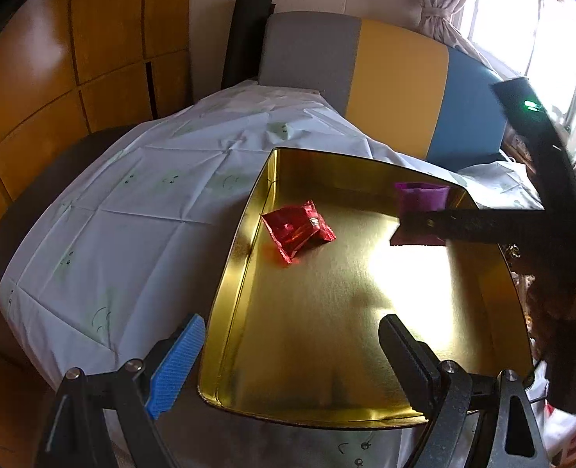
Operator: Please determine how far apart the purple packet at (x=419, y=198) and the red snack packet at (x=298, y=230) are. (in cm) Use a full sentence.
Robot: The estimated distance from the red snack packet at (x=298, y=230) to the purple packet at (x=419, y=198) is 12.0cm.
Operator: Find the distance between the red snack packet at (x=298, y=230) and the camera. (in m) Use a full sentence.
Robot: Seen from the camera, the red snack packet at (x=298, y=230) lies at a depth of 0.234m.
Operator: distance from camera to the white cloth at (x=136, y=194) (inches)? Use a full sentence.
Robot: From the viewpoint of this photo, the white cloth at (x=136, y=194) is 11.9in away.
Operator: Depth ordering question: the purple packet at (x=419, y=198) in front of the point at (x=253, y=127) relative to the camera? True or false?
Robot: True.
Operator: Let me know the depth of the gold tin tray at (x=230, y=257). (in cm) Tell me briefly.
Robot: The depth of the gold tin tray at (x=230, y=257) is 17.5cm.
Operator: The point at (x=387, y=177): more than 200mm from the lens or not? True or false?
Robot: True.
